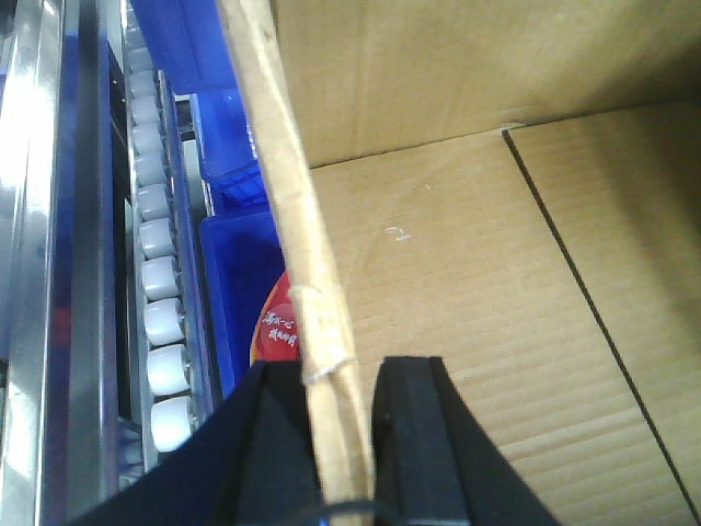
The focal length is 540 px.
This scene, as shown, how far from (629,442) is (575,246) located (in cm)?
10.6

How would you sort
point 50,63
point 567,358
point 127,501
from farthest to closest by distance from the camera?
point 50,63
point 567,358
point 127,501

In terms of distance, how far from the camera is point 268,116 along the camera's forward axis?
10.7 cm

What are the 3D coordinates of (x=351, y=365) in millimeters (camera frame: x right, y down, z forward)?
(2, 21, 88)

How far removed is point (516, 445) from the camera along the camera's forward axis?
0.887ft

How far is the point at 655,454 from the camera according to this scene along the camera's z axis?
0.274 m

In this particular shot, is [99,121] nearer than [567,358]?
No

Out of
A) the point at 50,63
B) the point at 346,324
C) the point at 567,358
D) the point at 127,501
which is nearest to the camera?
the point at 127,501

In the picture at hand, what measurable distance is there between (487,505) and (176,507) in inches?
1.52

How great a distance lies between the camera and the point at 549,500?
0.869 feet

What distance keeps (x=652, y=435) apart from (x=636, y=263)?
9.3cm

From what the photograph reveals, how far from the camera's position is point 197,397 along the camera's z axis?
385 mm

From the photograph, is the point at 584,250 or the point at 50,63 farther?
the point at 50,63

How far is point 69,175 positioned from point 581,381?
388 millimetres

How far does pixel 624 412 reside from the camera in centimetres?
28.0

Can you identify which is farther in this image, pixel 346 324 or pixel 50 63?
pixel 50 63

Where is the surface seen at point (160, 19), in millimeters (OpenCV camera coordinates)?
(-158, -196, 485)

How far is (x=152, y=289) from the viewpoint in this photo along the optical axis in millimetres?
423

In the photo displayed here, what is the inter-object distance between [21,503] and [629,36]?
0.406 m

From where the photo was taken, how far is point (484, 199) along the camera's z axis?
32.6 centimetres

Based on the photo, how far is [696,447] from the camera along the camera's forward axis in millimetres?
274

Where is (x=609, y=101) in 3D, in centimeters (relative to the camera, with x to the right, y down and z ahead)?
(17.0, -8.7, 34.3)

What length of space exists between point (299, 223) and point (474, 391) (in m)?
0.211
